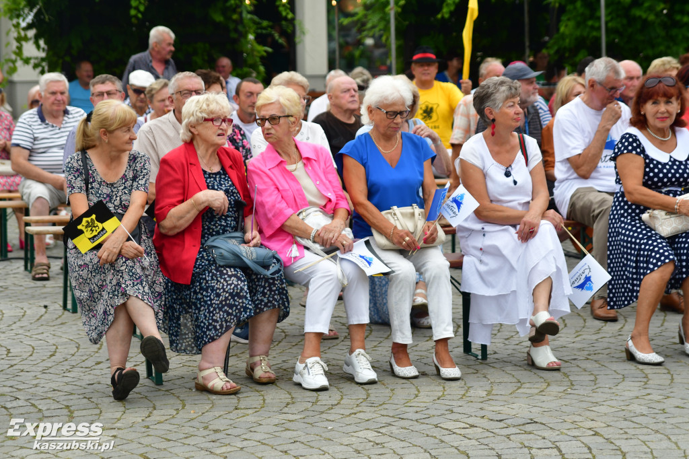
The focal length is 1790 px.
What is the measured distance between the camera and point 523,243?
35.3ft

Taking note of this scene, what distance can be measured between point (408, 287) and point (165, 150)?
234 centimetres

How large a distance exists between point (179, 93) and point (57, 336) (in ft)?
6.24

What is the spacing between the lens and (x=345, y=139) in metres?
14.0

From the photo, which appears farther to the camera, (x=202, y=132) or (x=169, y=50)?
(x=169, y=50)

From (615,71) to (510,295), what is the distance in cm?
345

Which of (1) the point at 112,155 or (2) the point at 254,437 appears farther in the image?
(1) the point at 112,155

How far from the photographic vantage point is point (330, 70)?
121ft

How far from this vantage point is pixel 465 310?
11.1 m

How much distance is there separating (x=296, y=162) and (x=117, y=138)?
1.41 metres

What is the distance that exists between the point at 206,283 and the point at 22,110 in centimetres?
3436

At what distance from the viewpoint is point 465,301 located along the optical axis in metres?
11.0

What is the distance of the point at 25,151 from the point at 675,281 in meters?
7.57

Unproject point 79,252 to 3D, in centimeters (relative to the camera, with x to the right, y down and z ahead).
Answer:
(-149, 13, 1009)

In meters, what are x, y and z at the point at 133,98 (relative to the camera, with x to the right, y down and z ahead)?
(-2.10, -1.30, 17.83)

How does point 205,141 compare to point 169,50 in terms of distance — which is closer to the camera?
point 205,141

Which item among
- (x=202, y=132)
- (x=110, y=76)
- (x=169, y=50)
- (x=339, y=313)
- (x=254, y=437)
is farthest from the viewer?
(x=169, y=50)

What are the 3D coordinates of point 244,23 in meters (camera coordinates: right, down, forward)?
(-1.51, -3.11, 27.05)

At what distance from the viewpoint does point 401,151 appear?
11062 mm

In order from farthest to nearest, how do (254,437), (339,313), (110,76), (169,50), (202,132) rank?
(169,50) → (110,76) → (339,313) → (202,132) → (254,437)

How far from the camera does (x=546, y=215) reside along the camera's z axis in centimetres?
1111

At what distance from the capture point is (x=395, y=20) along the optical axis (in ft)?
92.6

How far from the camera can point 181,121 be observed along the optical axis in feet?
40.2
